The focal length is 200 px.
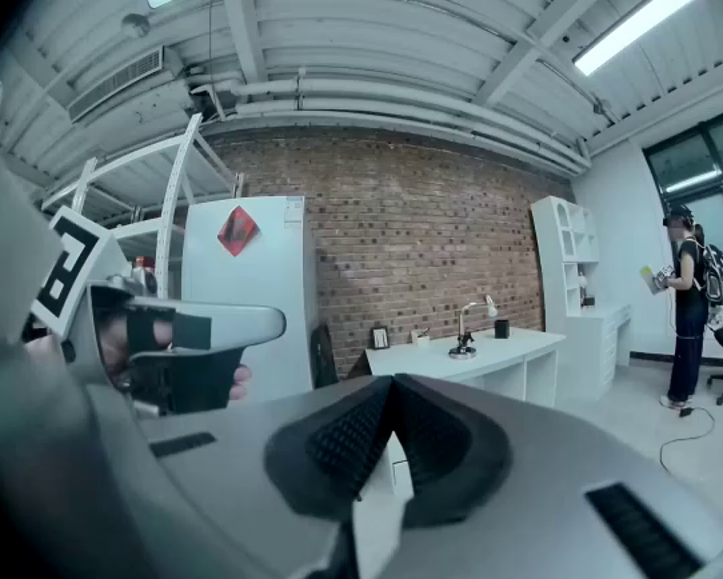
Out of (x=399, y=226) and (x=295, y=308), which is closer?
(x=295, y=308)

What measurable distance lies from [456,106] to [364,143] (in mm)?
799

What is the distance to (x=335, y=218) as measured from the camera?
4.539ft

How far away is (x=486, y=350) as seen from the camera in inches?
39.41

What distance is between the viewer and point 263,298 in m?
0.72

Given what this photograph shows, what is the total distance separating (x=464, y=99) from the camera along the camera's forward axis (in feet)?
4.16

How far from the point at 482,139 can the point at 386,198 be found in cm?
117.5

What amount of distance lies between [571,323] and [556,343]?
2.506ft

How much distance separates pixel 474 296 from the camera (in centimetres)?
147.6

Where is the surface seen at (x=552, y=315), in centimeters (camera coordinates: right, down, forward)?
(179.1, 28.1, 140.6)

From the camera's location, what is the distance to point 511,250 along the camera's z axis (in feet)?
5.05

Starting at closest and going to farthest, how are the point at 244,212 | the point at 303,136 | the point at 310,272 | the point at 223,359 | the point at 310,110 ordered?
the point at 223,359 < the point at 244,212 < the point at 310,272 < the point at 310,110 < the point at 303,136

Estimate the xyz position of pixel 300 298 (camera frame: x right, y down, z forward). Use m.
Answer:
(-0.222, 0.033, 0.735)

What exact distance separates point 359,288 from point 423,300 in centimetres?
47.8

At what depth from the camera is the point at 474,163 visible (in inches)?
60.46

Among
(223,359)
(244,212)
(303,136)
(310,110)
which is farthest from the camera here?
(303,136)

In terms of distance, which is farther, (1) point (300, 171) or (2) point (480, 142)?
(2) point (480, 142)

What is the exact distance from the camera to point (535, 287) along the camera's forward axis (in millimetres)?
1558

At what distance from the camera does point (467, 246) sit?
4.874 feet

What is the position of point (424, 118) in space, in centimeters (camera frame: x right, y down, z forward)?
(46.7, -137.6, 124.2)

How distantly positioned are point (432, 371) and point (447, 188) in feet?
4.76

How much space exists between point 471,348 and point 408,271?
690 mm

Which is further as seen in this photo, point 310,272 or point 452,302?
point 452,302
